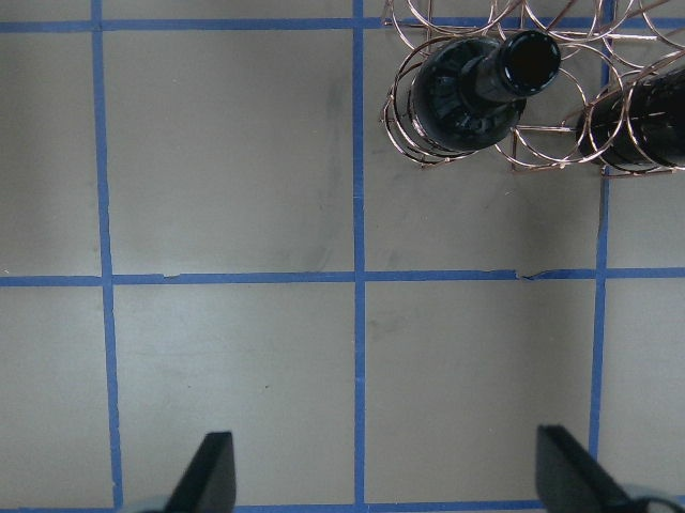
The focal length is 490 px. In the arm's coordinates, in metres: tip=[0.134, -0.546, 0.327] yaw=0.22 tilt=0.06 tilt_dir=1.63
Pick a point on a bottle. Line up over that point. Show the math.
Bottle: at (469, 90)
Spot straight below the gripper: (355, 305)
Offset right in the image ≈ 0.061 m
Offset up in the image ≈ 0.146 m
Image right, in the arm's axes = (cos(yaw), sin(yaw)) = (cos(0.22), sin(0.22)) = (0.976, 0.218)
Image up, in the arm's axes = (-sin(yaw), cos(yaw)) = (-0.218, 0.976)
Move = offset right * image right + offset up * image up = 0.061 * (0.976, 0.218) + 0.146 * (-0.218, 0.976) = (0.028, 0.156) m
Goal = tip + move = (0.134, -0.546) + (0.028, 0.156) = (0.162, -0.390) m
Distance to move = sqrt(0.028^2 + 0.156^2) = 0.158 m
Lined up to begin with (within 0.02 m)? 0.158 >= 0.02, so no
